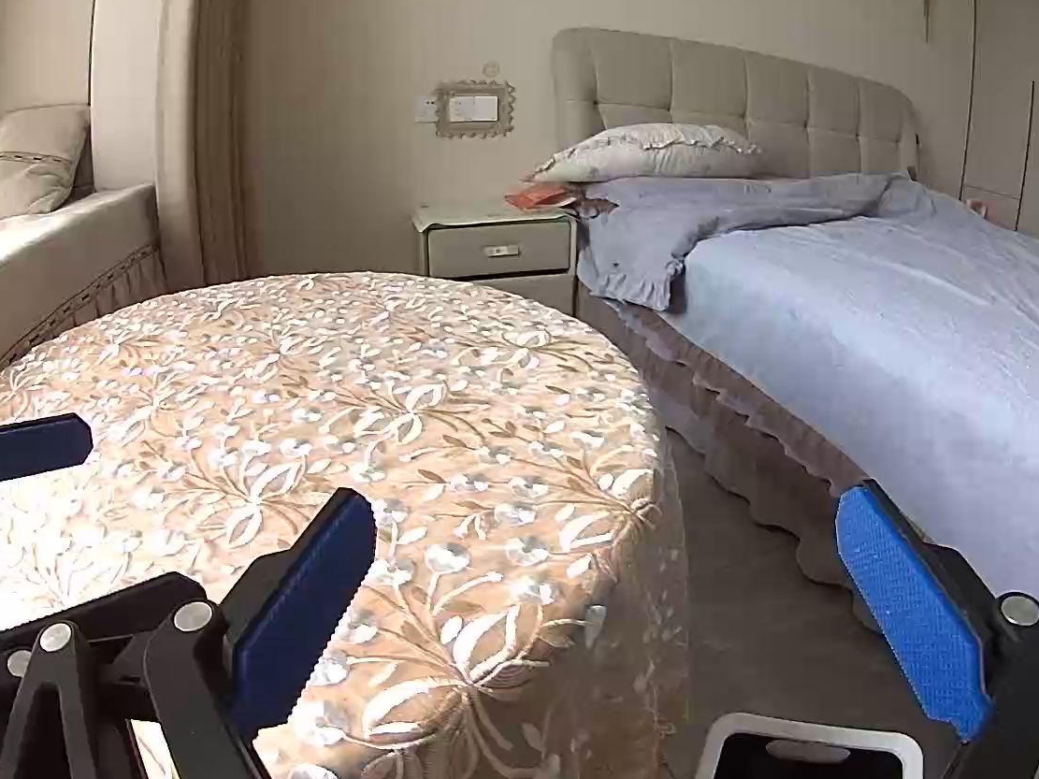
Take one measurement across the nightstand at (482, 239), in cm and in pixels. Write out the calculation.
Actual size ≈ 51.7 cm
Endpoints: (412, 221), (574, 264)
Apparent size = √((574 - 412)² + (264 - 221)²) = 168 px
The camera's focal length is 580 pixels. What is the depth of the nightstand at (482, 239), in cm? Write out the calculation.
Distance = focal length · actual size / apparent size = 580 · 51.7 / 168 = 178.5 cm
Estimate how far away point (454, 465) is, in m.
0.377
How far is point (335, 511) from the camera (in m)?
0.096
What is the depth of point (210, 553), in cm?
26.1
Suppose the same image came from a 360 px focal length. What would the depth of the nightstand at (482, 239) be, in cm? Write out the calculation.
Distance = focal length · actual size / apparent size = 360 · 51.7 / 168 = 110.8 cm
